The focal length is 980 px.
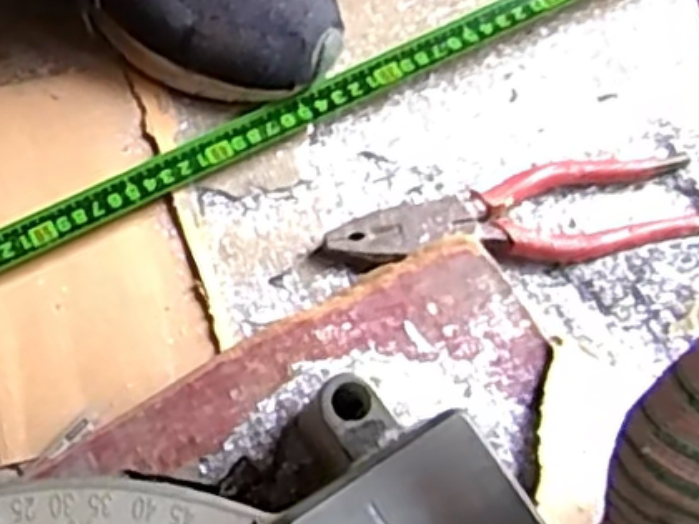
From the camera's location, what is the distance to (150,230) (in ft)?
1.634

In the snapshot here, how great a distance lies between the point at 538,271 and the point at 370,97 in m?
0.131

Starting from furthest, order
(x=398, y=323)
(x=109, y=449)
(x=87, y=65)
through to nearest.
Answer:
(x=87, y=65) > (x=398, y=323) > (x=109, y=449)

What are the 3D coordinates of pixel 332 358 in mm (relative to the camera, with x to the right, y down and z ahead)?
(-9, 45, 458)

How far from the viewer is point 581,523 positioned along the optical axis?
1.458ft

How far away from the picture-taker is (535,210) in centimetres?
53.2

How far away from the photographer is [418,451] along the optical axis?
37.5cm

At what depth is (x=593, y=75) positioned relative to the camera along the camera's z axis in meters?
0.565

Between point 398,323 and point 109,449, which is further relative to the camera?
point 398,323

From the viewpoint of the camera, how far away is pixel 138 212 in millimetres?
497

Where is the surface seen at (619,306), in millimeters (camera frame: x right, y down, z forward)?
(136, 24, 520)

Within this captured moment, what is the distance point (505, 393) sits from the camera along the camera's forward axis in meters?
0.467

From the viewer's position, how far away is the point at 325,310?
46.2cm

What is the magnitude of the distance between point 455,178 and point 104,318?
0.654ft

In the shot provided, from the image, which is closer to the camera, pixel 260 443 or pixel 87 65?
pixel 260 443

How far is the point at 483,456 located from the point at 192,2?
26.5cm

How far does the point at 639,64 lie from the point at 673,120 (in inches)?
1.50

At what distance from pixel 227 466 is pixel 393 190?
0.176m

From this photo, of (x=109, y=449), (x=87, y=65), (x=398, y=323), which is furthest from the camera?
(x=87, y=65)

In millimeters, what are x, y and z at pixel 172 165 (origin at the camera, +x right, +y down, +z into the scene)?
(-92, -50, 502)

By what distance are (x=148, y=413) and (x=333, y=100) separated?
0.196m

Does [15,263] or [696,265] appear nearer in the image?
[15,263]

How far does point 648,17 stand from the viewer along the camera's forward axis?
1.905 feet
